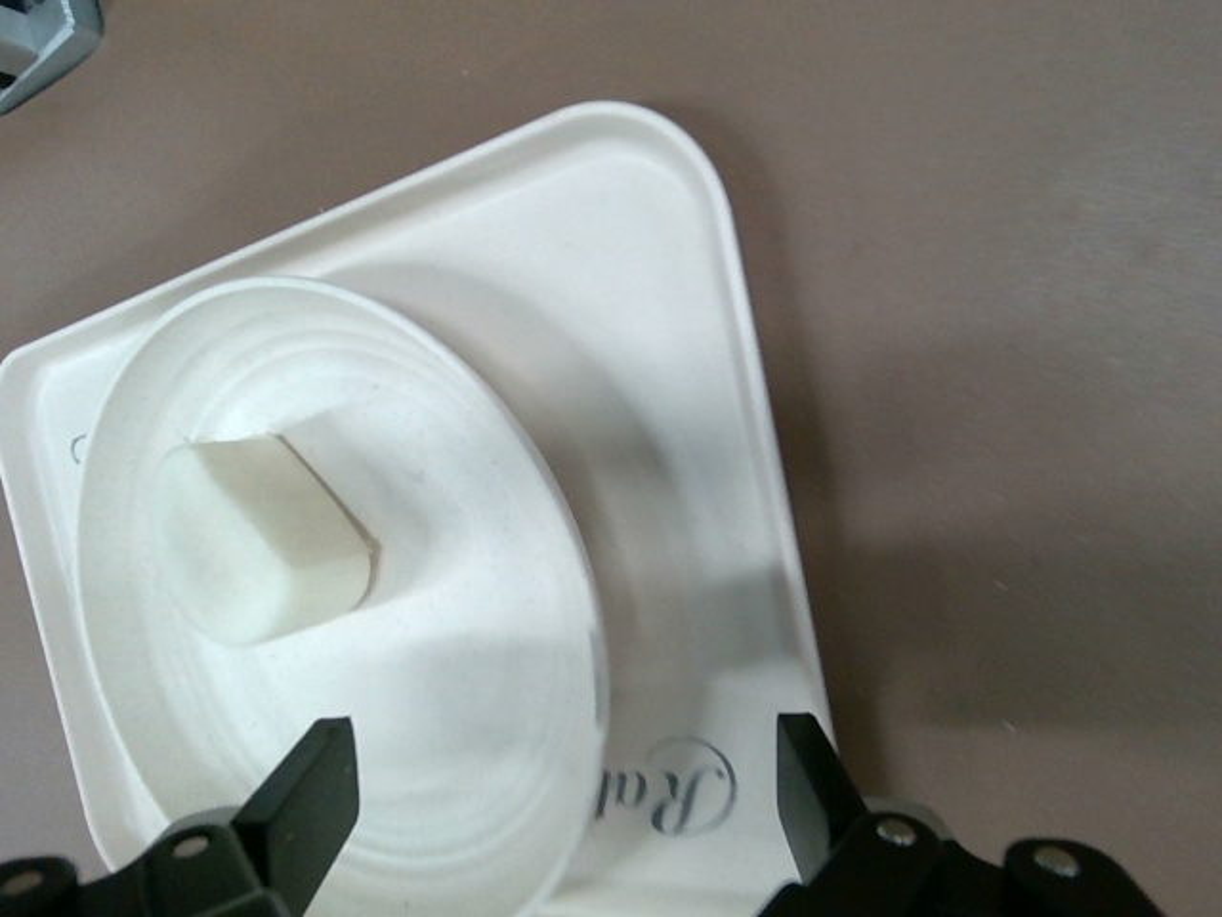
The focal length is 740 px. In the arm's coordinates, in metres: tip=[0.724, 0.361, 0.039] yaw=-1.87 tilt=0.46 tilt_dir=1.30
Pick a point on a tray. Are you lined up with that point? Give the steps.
Tray: at (709, 344)
Spot straight below the gripper: (633, 670)
Offset right in the image ≈ 0.021 m
Offset up in the image ≈ 0.085 m
Image right, in the arm's axes = (cos(yaw), sin(yaw)) = (cos(-1.87), sin(-1.87)) = (-0.295, -0.956)
Image up, in the arm's axes = (-sin(yaw), cos(yaw)) = (0.956, -0.295)
Move = offset right × image right + offset up × image up = 0.021 × (-0.295, -0.956) + 0.085 × (0.956, -0.295) = (0.075, -0.045) m
Target = tip + move = (0.724, 0.361) + (0.075, -0.045) = (0.799, 0.316) m
Distance to move = √(0.075² + (-0.045)²) = 0.087 m
Lined up (within 0.02 m)? 0.087 ≥ 0.02, so no
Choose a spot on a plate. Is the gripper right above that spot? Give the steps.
Plate: at (478, 459)
Spot straight below the gripper: (633, 670)
Offset right in the image ≈ -0.045 m
Offset up in the image ≈ 0.055 m
Image right, in the arm's axes = (cos(yaw), sin(yaw)) = (cos(-1.87), sin(-1.87)) = (-0.295, -0.956)
Image up, in the arm's axes = (-sin(yaw), cos(yaw)) = (0.956, -0.295)
Move = offset right × image right + offset up × image up = -0.045 × (-0.295, -0.956) + 0.055 × (0.956, -0.295) = (0.066, 0.027) m
Target = tip + move = (0.724, 0.361) + (0.066, 0.027) = (0.790, 0.388) m
Distance to move = √(0.066² + 0.027²) = 0.071 m
Lined up (within 0.02 m)? 0.071 ≥ 0.02, so no
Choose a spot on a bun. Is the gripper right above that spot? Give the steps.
Bun: at (268, 537)
Spot straight below the gripper: (633, 670)
Offset right in the image ≈ -0.096 m
Offset up in the image ≈ 0.034 m
Image right, in the arm's axes = (cos(yaw), sin(yaw)) = (cos(-1.87), sin(-1.87)) = (-0.295, -0.956)
Image up, in the arm's axes = (-sin(yaw), cos(yaw)) = (0.956, -0.295)
Move = offset right × image right + offset up × image up = -0.096 × (-0.295, -0.956) + 0.034 × (0.956, -0.295) = (0.061, 0.082) m
Target = tip + move = (0.724, 0.361) + (0.061, 0.082) = (0.785, 0.443) m
Distance to move = √(0.061² + 0.082²) = 0.102 m
Lined up (within 0.02 m)? 0.102 ≥ 0.02, so no
